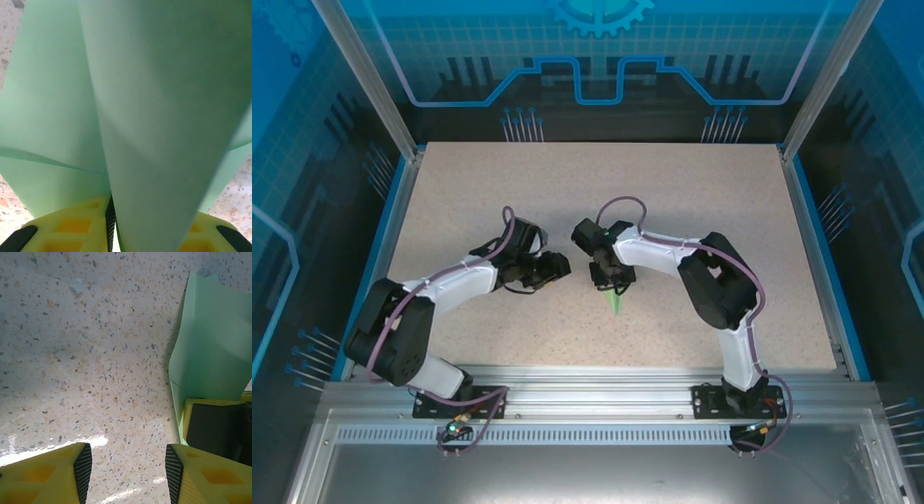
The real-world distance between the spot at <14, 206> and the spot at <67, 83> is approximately 6.2 cm.
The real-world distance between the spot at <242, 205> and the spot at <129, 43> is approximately 9.0 cm.
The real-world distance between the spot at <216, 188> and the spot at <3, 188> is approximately 9.5 cm.
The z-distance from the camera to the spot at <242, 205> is 9.7 cm.
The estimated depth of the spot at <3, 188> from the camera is 8.8 cm.
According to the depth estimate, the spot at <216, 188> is 9.4 cm from the camera.
